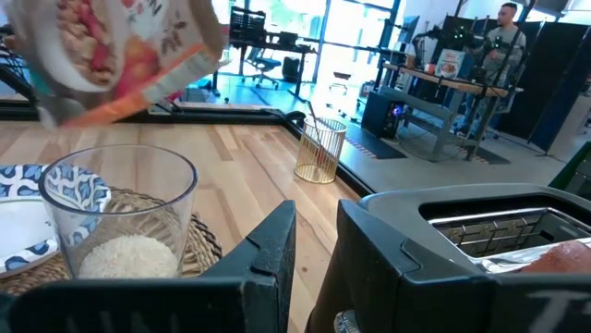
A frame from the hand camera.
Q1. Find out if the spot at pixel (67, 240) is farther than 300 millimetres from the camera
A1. no

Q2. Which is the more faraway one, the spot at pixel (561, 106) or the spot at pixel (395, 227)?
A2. the spot at pixel (561, 106)

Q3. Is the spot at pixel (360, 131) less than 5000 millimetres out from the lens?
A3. yes

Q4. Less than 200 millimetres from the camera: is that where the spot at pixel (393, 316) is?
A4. yes

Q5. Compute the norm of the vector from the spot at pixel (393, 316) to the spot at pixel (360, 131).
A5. about 3650 millimetres

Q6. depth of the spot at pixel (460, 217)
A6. about 203 millimetres

